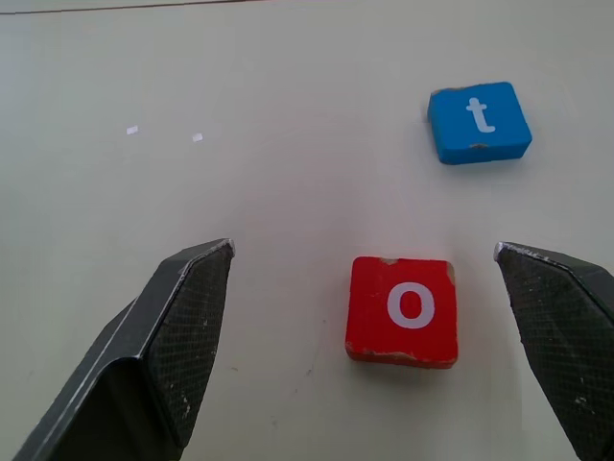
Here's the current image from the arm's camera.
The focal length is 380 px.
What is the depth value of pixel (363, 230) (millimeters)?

136

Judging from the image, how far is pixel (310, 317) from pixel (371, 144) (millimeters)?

75

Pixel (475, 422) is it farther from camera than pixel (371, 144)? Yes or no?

No.

